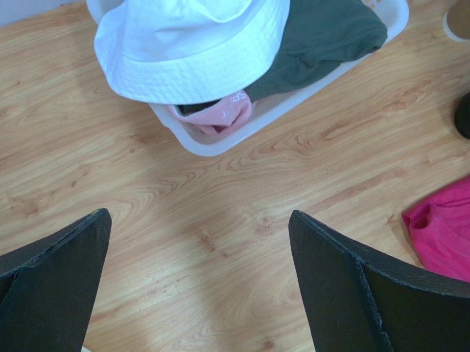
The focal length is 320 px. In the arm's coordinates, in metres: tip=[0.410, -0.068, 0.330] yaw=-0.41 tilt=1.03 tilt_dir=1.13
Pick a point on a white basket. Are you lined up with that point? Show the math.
White basket: at (206, 145)
Going straight down, the gripper lands at: (191, 225)
Gap right in the image: about 0.016 m
Gap up in the image: about 0.091 m
Image right, in the arm's axes = (cos(yaw), sin(yaw)) = (cos(-0.41), sin(-0.41)) = (0.917, -0.399)
Image up, in the arm's axes = (-sin(yaw), cos(yaw)) = (0.399, 0.917)
Move = gap right * image right + gap up * image up = 0.016 * (0.917, -0.399) + 0.091 * (0.399, 0.917) = (0.051, 0.077) m
New position = tip + move = (0.410, -0.068) + (0.051, 0.077) = (0.461, 0.009) m
Distance to move = sqrt(0.051^2 + 0.077^2) = 0.092 m
Lined up (within 0.02 m)? 0.092 >= 0.02, so no
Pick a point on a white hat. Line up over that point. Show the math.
White hat: at (184, 50)
Going straight down, the gripper lands at: (191, 225)
Gap right in the image: about -0.010 m
Gap up in the image: about 0.176 m
Image right, in the arm's axes = (cos(yaw), sin(yaw)) = (cos(-0.41), sin(-0.41)) = (0.917, -0.399)
Image up, in the arm's axes = (-sin(yaw), cos(yaw)) = (0.399, 0.917)
Move = gap right * image right + gap up * image up = -0.010 * (0.917, -0.399) + 0.176 * (0.399, 0.917) = (0.061, 0.165) m
New position = tip + move = (0.410, -0.068) + (0.061, 0.165) = (0.471, 0.097) m
Distance to move = sqrt(0.061^2 + 0.165^2) = 0.176 m
Already lined up (within 0.02 m)? 0.176 >= 0.02, so no
